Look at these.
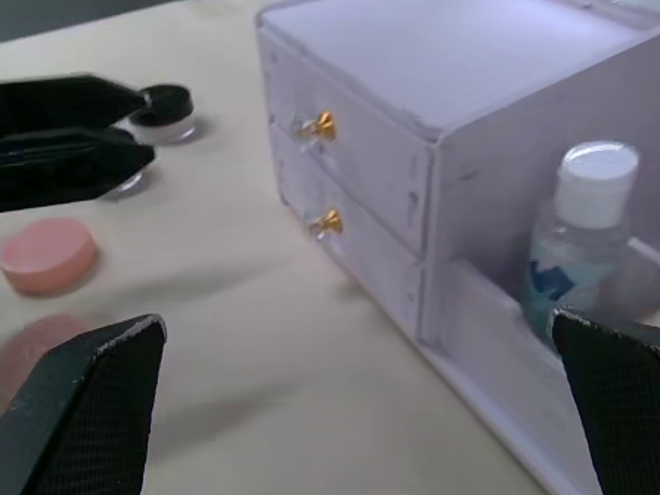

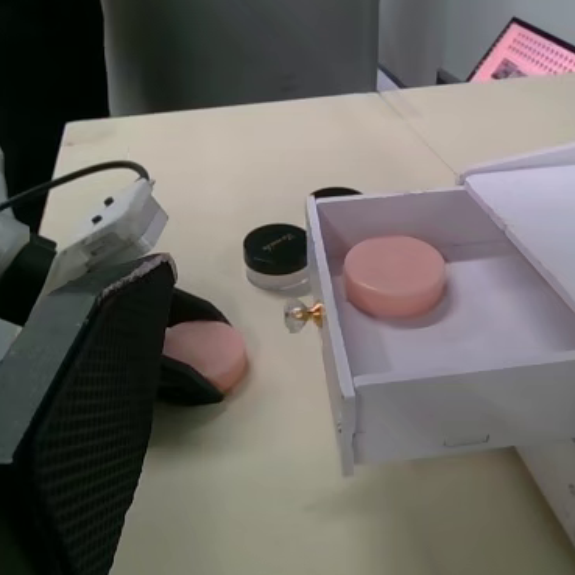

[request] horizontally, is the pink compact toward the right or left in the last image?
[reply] right
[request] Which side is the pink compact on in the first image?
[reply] left
